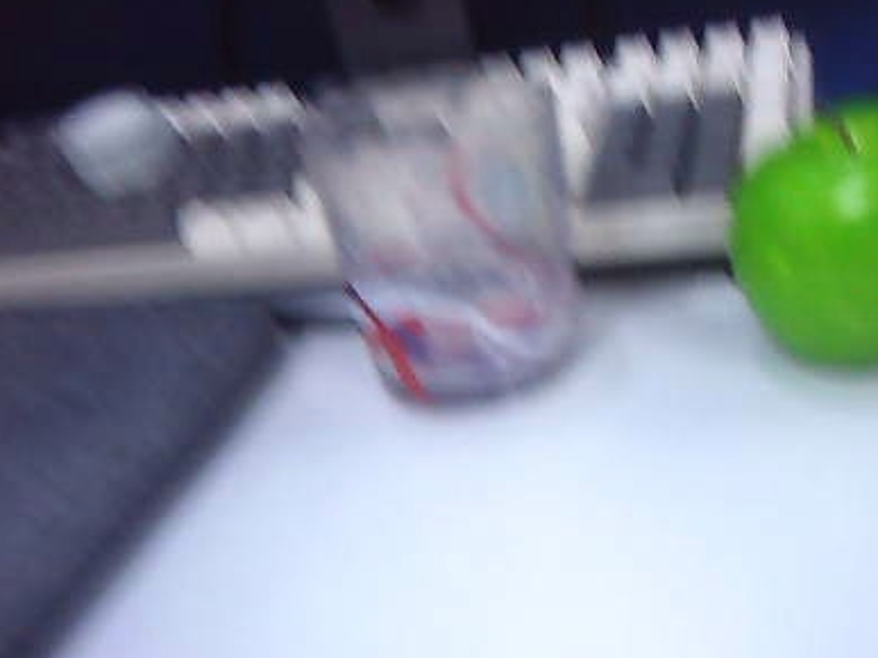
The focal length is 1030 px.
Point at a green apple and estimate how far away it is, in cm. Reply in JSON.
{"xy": [870, 221], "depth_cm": 27.7}
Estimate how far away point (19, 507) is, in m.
0.285
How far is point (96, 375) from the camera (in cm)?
34.6
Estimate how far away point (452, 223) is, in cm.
29.4
